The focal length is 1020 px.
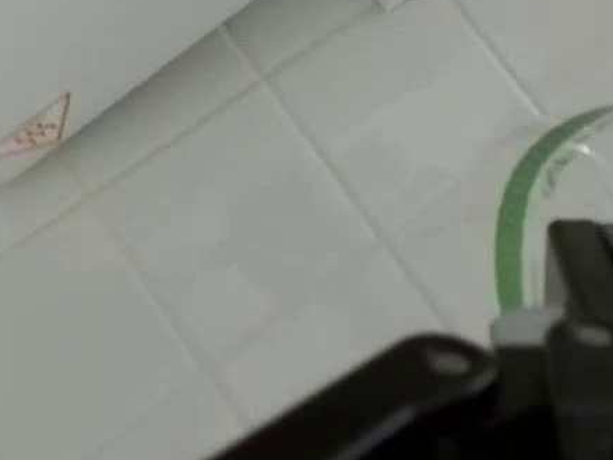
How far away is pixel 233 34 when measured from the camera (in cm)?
56.4

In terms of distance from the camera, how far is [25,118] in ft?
1.603

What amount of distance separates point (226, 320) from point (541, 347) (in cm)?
41.6

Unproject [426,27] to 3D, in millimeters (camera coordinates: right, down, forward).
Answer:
(66, -112, 555)

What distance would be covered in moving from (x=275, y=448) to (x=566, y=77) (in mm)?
473

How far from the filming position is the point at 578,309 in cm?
13.4

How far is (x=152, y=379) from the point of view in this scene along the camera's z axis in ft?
1.760

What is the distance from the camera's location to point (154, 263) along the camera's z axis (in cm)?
54.6

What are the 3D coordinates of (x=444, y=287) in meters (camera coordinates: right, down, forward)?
(0.073, 0.030, 0.532)

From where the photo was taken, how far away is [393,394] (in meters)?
0.114

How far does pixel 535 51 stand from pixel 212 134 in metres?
0.181

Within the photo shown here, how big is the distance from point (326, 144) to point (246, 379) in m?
0.129

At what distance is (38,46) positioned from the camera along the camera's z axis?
1.421 feet

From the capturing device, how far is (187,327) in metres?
0.539

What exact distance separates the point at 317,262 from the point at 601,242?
38.8cm

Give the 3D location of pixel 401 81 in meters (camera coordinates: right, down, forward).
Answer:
(0.052, -0.081, 0.551)

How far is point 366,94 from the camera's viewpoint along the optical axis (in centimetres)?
55.2

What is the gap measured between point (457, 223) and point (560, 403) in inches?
17.15
